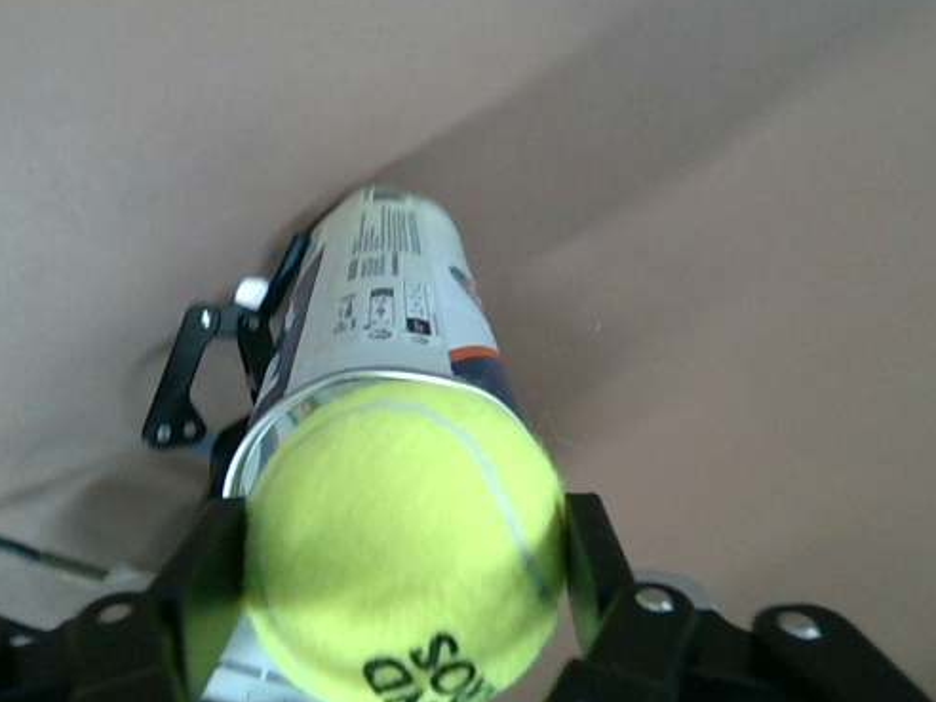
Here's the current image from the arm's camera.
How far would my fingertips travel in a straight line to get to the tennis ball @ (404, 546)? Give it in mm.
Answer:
My estimate: 38 mm.
